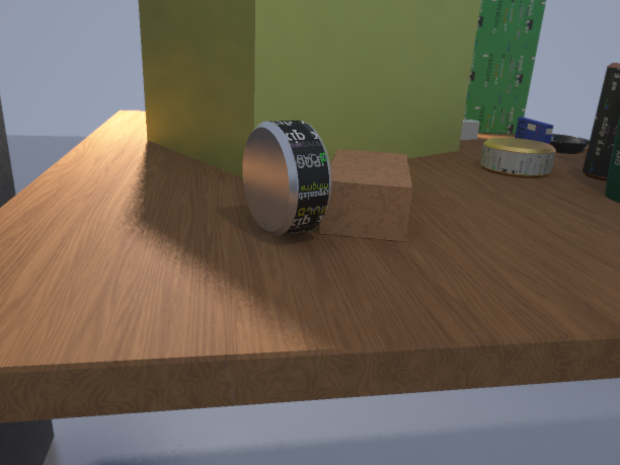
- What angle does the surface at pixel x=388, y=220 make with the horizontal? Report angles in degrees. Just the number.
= 90
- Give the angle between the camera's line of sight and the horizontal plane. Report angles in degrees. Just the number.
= 20
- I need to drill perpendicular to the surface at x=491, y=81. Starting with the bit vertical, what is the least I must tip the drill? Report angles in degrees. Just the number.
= 90
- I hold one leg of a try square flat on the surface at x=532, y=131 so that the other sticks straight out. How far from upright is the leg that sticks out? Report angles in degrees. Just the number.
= 90
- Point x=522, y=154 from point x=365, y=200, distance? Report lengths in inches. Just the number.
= 12
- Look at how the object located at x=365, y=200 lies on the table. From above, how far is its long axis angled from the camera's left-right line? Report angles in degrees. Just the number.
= 82
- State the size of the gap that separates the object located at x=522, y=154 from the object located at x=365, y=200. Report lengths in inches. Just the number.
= 7
